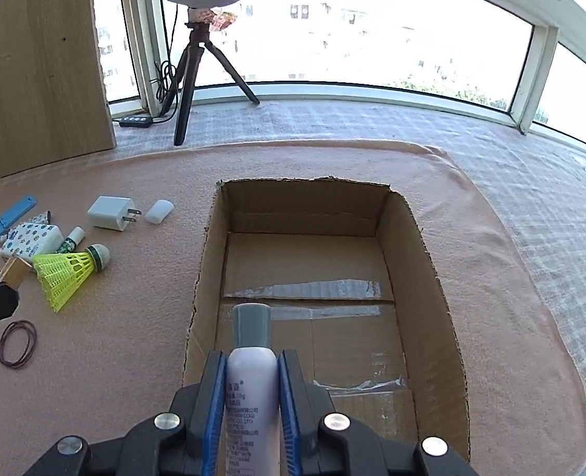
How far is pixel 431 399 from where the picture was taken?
194 mm

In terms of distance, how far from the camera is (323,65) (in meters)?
0.602

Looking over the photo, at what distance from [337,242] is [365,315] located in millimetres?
84

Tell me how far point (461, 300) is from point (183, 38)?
59.2cm

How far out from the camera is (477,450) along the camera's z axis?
188 mm

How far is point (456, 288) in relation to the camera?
0.301m

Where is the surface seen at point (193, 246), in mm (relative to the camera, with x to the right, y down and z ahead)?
(-100, 7, 314)

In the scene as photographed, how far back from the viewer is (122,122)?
1.666 ft

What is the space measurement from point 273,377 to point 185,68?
0.472 metres

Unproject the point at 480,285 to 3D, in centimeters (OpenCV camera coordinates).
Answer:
(20.7, 4.4, 30.6)

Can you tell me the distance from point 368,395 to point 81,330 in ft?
0.830

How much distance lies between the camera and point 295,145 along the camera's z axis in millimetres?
461

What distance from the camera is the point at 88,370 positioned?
8.32 inches

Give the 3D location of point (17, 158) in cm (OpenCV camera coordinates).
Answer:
(-48.1, -16.4, 40.7)

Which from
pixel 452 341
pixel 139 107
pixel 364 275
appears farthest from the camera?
pixel 139 107

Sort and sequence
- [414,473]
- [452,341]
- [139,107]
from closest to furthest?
[414,473] → [452,341] → [139,107]

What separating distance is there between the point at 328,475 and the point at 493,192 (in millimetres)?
516

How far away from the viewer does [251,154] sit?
0.438 metres

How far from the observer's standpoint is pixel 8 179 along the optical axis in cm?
40.7

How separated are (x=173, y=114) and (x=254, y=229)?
359mm

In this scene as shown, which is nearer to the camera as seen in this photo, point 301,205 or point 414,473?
point 414,473

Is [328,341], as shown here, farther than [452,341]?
Yes

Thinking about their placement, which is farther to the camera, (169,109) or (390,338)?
(169,109)
